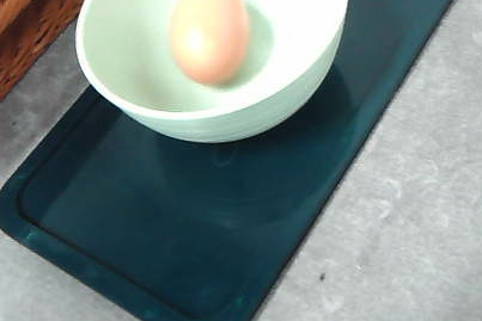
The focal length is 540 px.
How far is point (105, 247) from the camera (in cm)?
27.8
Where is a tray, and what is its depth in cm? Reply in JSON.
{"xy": [184, 232], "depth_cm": 27.4}
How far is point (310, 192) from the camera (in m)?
0.27
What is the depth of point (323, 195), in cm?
26.8
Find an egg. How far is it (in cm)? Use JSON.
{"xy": [211, 19], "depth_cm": 27.8}
